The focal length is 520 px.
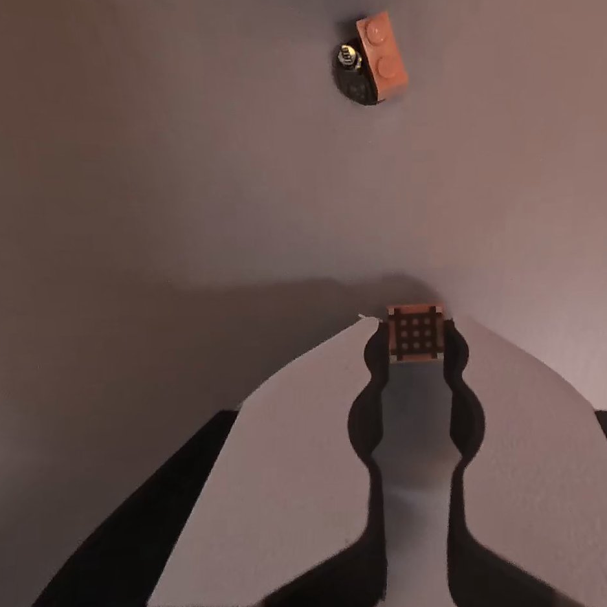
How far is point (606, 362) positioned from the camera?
0.14 meters

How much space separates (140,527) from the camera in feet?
0.25

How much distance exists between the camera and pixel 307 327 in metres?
0.15

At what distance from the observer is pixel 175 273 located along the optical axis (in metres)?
0.16

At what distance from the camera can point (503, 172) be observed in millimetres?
142

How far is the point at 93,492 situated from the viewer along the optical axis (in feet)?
0.55

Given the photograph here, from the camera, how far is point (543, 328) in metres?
0.14
